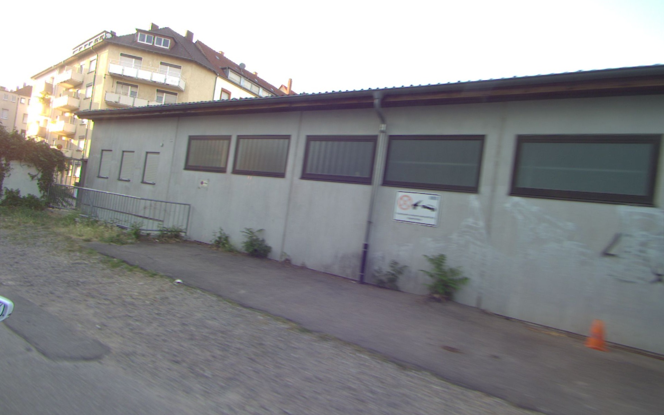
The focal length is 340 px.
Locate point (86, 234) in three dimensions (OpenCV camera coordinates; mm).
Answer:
(-5714, 390, 7913)

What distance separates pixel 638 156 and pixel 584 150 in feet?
2.20

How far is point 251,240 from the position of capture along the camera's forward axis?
8770mm

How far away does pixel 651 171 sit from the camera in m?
4.97

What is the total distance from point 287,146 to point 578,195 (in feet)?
19.7

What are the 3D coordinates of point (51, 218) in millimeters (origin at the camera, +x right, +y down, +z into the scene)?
(-8969, 60, 10834)

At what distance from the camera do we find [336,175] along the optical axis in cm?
772

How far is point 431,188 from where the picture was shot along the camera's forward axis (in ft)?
21.6

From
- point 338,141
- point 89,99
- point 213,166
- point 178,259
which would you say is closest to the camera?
point 178,259

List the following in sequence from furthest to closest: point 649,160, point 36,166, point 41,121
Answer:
point 41,121
point 36,166
point 649,160

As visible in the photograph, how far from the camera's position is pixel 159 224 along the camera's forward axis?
430 inches

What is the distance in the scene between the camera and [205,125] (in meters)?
10.1

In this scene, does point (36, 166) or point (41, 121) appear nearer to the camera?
point (36, 166)

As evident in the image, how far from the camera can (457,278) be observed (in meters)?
6.20

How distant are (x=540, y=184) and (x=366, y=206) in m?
3.16

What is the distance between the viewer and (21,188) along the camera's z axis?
39.7ft

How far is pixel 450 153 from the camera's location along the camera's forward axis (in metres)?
6.42

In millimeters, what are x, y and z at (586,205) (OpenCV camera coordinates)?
(3947, -175, 5318)

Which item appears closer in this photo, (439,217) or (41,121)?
(439,217)

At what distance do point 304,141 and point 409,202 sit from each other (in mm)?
3005

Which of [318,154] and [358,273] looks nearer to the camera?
[358,273]

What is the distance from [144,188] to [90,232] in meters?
3.47

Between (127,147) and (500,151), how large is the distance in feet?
39.8
